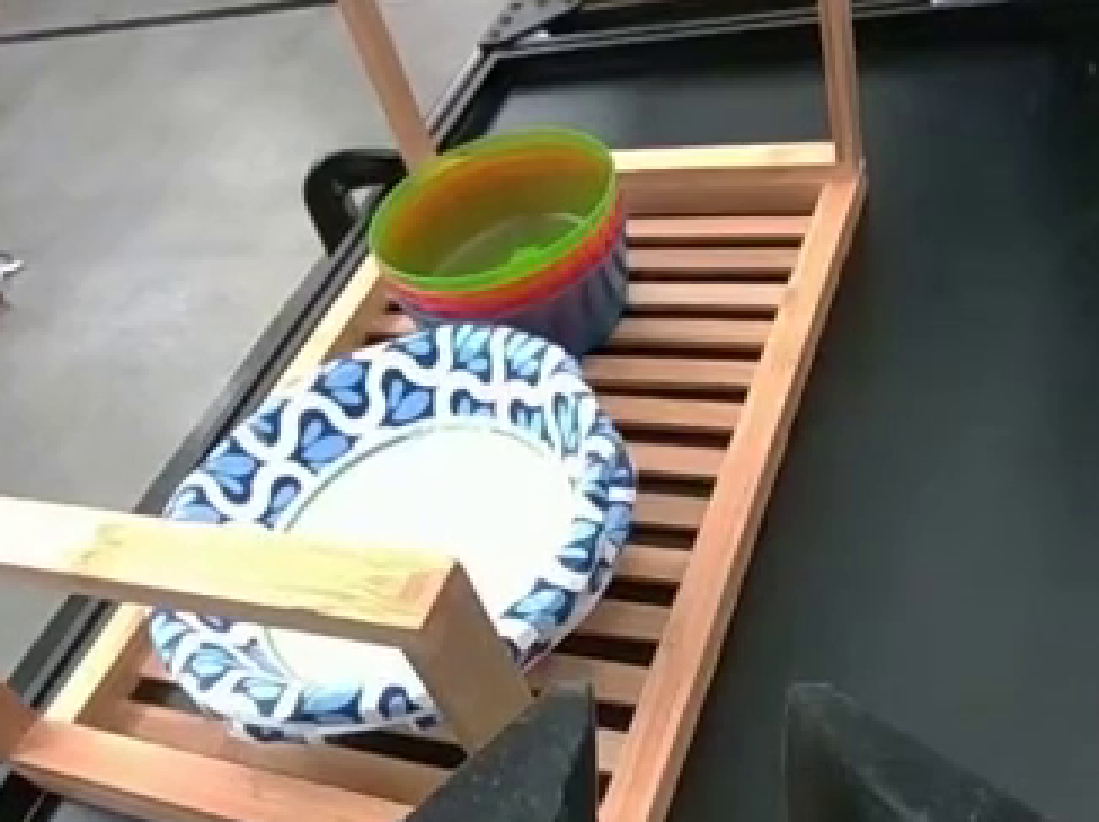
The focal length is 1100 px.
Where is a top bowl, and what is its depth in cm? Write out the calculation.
Pixel: (495, 211)
Opposite edges: (380, 259), (612, 166)
Apparent size = √((612 − 380)² + (259 − 166)²) = 250 px
Real size ≈ 11.7 cm
Depth = focal length × real size ÷ apparent size = 1100 × 11.7 ÷ 250 = 51.5 cm
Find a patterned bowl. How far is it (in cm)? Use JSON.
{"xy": [441, 448], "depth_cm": 45.2}
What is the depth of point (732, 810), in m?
0.36
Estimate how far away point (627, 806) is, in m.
0.35
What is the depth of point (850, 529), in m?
0.42
